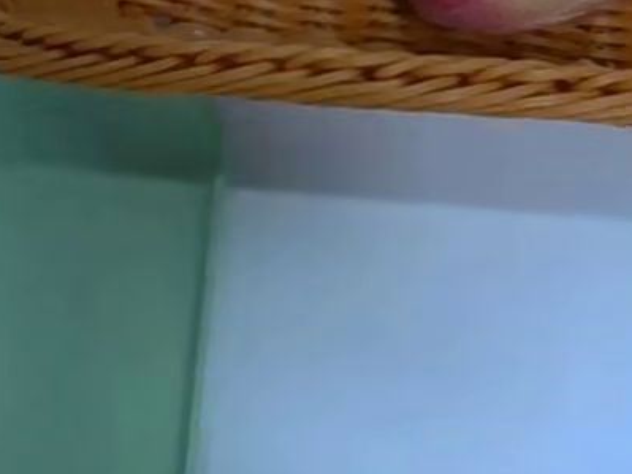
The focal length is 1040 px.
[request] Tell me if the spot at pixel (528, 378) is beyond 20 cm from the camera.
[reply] Yep
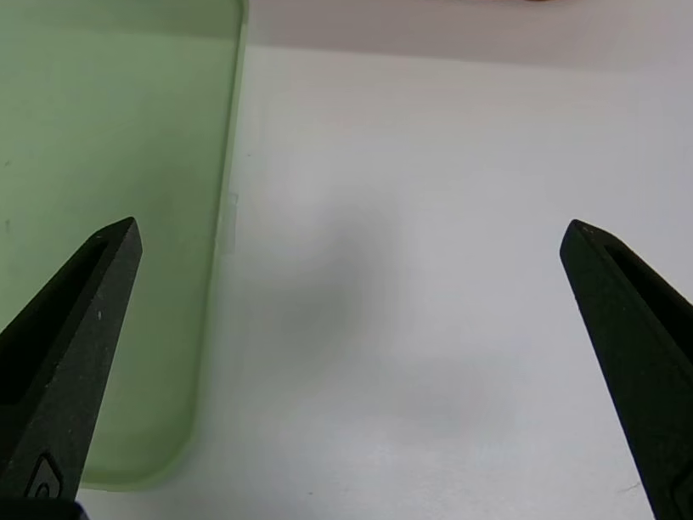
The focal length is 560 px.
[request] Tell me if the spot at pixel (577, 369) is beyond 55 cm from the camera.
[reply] Nope
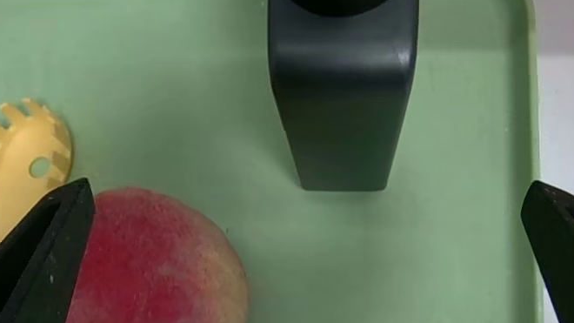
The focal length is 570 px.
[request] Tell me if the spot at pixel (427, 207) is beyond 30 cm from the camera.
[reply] Nope
